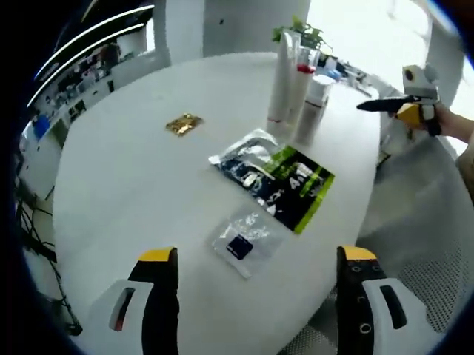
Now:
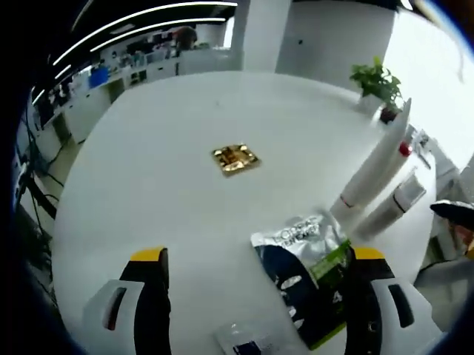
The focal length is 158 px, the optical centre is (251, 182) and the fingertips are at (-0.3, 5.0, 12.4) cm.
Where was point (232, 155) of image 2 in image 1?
[181, 123]
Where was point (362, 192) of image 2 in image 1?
[282, 108]
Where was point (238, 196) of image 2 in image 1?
[193, 143]
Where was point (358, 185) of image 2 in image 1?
[275, 103]
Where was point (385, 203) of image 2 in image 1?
[303, 109]
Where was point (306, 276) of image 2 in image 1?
[261, 173]
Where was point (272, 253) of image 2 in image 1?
[229, 164]
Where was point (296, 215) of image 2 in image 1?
[240, 140]
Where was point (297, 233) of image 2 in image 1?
[243, 149]
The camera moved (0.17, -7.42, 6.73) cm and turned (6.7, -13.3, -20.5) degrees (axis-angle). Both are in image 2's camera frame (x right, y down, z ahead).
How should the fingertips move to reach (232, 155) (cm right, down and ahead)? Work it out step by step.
Same point in image 1: (181, 123)
Lens distortion: too large to triangulate
Depth ≈ 25.2 cm
Right of the camera ≈ -3.2 cm
Down from the camera ≈ -4.3 cm
From the fingertips = (right, down, depth) − fingertips = (-3.2, -4.3, 25.2) − (-0.3, 5.0, 12.4) = (-2.9, -9.3, 12.8) cm
Would the fingertips close on that exact spot? no
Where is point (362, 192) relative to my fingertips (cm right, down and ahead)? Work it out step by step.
Same point in image 1: (282, 108)
Lens distortion: too large to triangulate
Depth ≈ 15.0 cm
Right of the camera ≈ 12.9 cm
Down from the camera ≈ 1.2 cm
From the fingertips = (right, down, depth) − fingertips = (12.9, 1.2, 15.0) − (-0.3, 5.0, 12.4) = (13.2, -3.8, 2.6) cm
Would the fingertips close on that exact spot? no
